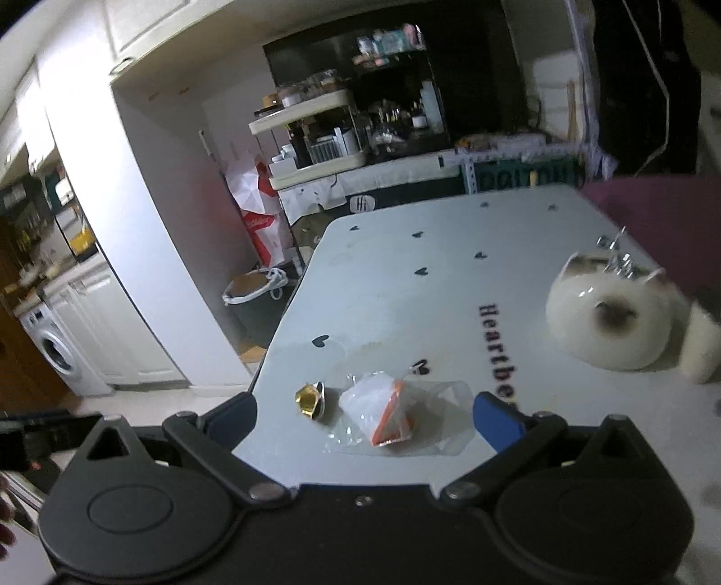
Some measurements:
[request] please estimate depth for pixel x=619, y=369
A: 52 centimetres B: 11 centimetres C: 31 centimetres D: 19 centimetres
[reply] C
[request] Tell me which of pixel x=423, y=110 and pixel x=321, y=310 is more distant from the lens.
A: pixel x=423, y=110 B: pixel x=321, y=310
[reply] A
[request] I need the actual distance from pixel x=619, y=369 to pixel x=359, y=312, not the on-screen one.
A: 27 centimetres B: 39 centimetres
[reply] B
